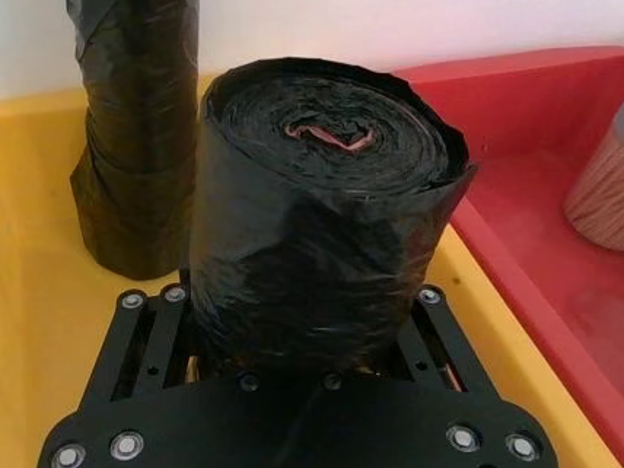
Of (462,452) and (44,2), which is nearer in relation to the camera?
(462,452)

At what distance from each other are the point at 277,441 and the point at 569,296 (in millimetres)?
251

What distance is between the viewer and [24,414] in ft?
0.71

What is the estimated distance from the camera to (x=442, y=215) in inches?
4.16

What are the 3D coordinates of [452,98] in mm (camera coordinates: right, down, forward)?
(78, -76, 324)

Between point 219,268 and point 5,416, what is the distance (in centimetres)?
12.8

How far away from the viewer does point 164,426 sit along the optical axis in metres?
0.10

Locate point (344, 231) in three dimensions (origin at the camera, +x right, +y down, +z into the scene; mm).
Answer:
(5, -1, 98)

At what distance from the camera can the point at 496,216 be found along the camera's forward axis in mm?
345

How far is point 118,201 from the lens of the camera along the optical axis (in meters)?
0.24

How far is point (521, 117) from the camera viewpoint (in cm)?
35.9

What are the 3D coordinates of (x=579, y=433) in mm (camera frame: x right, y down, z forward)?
(71, 53, 162)

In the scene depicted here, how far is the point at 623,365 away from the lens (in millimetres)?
290

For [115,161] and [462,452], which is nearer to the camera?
[462,452]

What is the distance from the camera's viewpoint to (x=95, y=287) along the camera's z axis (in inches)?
10.48

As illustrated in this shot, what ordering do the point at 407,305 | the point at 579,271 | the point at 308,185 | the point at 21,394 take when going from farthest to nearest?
1. the point at 579,271
2. the point at 21,394
3. the point at 407,305
4. the point at 308,185

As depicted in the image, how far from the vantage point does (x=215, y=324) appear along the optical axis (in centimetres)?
12.6

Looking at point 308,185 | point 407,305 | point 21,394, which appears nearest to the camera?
point 308,185

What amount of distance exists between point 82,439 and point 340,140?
7.2 centimetres

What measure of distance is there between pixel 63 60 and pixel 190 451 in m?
0.21

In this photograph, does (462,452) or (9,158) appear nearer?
(462,452)

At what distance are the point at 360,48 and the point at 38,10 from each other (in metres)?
0.16
